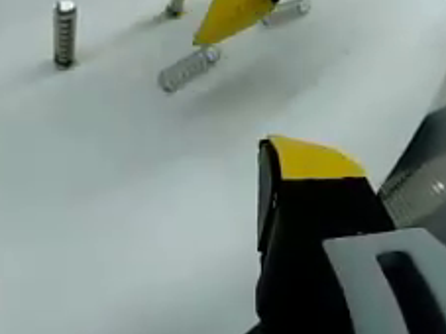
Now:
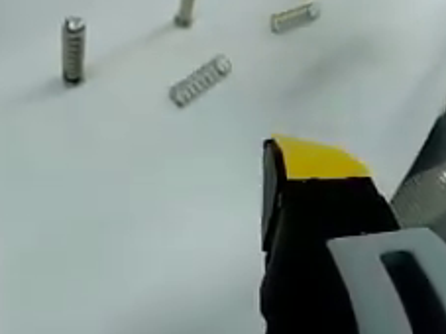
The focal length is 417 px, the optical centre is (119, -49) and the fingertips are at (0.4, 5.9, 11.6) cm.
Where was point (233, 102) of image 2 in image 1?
[221, 92]
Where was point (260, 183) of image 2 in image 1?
[256, 183]
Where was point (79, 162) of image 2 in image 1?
[69, 143]
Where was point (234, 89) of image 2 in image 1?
[223, 78]
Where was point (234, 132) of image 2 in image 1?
[223, 121]
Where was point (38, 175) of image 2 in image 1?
[29, 156]
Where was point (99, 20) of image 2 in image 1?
[90, 6]
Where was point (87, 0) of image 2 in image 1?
out of view
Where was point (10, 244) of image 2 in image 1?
[3, 225]
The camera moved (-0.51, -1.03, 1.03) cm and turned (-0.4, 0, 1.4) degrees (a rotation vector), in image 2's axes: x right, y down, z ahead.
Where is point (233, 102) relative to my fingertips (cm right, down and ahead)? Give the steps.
Same point in image 1: (221, 92)
Lens distortion: too large to triangulate
Estimated depth: about 28.0 cm
Right of the camera: about 8.2 cm
Down from the camera: about 11.0 cm
Offset = (right, down, depth) - fingertips = (8.2, 11.0, 28.0) - (0.4, 5.9, 11.6) = (7.8, 5.1, 16.4) cm
Would closing now pinch that exact spot? no
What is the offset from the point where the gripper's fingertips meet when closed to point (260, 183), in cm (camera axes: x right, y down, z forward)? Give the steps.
Same point in image 1: (256, 183)
Lens distortion: too large to triangulate
Estimated depth: about 22.6 cm
Right of the camera: about 9.0 cm
Down from the camera: about 14.9 cm
Offset = (right, down, depth) - fingertips = (9.0, 14.9, 22.6) - (0.4, 5.9, 11.6) = (8.6, 9.0, 11.0) cm
Would closing now pinch that exact spot? no
